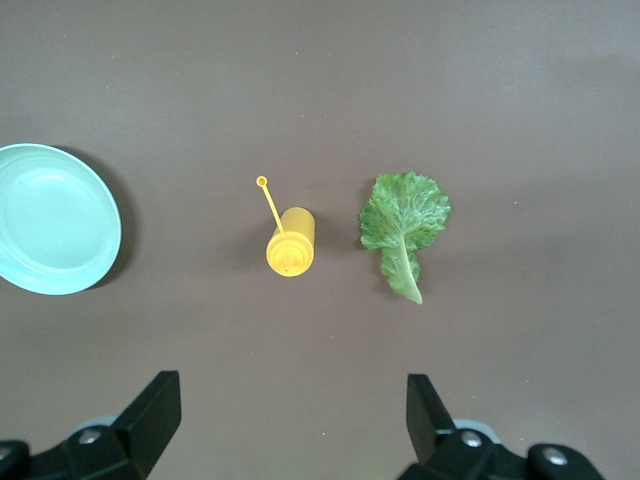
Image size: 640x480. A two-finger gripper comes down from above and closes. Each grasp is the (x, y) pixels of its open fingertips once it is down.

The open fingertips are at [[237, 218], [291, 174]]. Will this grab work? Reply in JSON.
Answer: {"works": false, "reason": "slips"}

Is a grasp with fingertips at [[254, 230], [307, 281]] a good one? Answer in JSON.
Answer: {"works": true}

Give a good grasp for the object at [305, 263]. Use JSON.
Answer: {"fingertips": [[286, 213], [291, 281]]}

